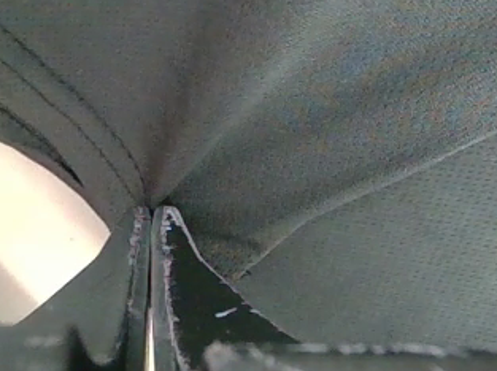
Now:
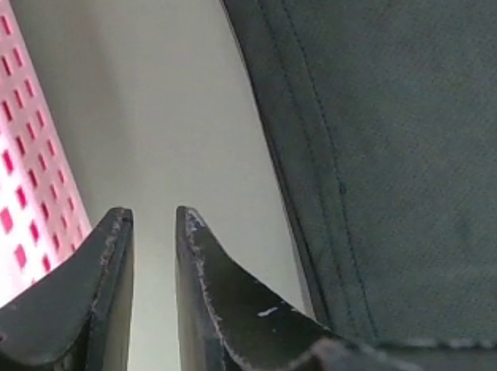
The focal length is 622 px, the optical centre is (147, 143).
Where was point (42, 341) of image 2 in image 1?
on the gripper
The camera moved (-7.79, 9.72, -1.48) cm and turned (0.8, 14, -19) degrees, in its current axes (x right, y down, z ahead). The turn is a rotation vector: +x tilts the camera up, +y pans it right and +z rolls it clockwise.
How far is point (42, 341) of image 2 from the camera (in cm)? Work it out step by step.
Match in image 1: it moves with the camera, so can't triangulate
Depth by eye: about 7.3 cm
